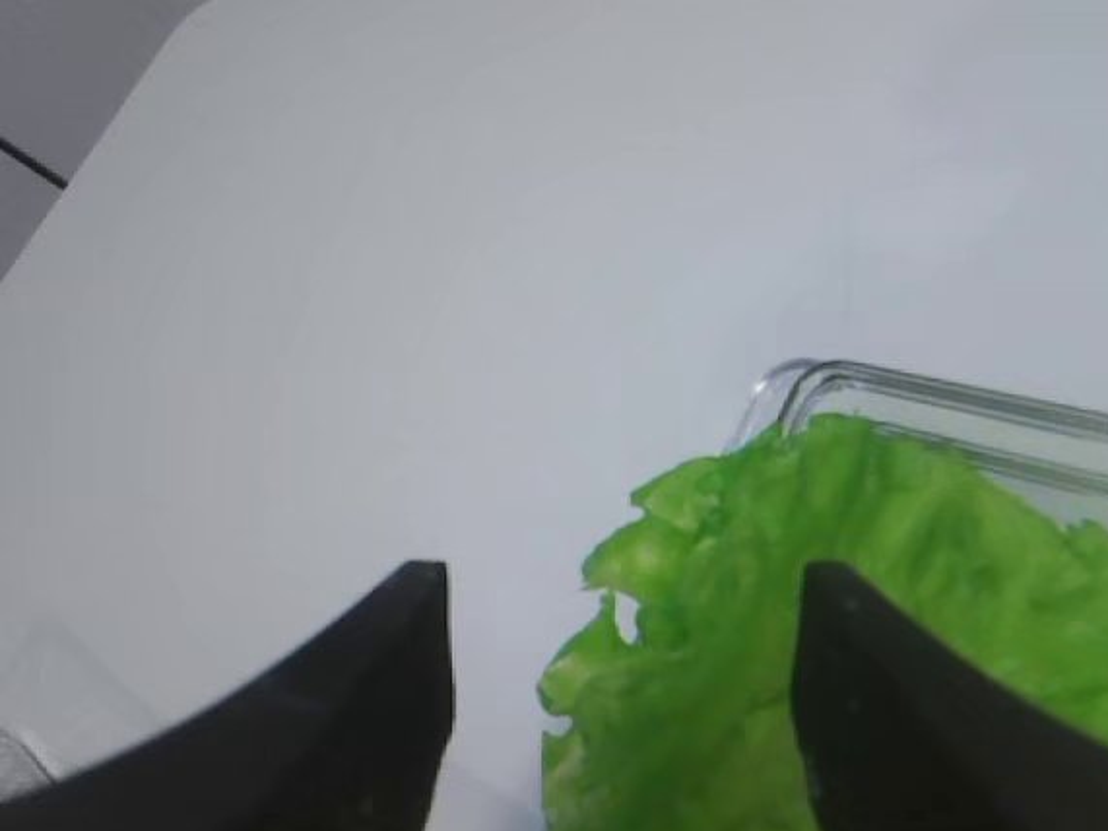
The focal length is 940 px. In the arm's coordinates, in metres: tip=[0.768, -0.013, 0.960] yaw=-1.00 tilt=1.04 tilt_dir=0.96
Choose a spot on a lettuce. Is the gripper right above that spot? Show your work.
Lettuce: pixel (674, 791)
Where the gripper would land: (908, 786)
Error right in the picture: about -0.016 m
Error up in the picture: about -0.011 m
Picture right, in the arm's axes = (cos(yaw), sin(yaw)) = (cos(-1.00), sin(-1.00)) = (0.540, -0.841)
Picture up, in the arm's axes = (-sin(yaw), cos(yaw)) = (0.841, 0.540)
Move = error right * picture right + error up * picture up = -0.016 * (0.540, -0.841) + (-0.011) * (0.841, 0.540) = (-0.018, 0.008) m
Goal = tip + move = (0.768, -0.013) + (-0.018, 0.008) = (0.750, -0.005) m
Distance to move = sqrt((-0.018)^2 + 0.008^2) = 0.01970 m
Lined up (within 0.02 m)? 0.01970 < 0.02, so yes
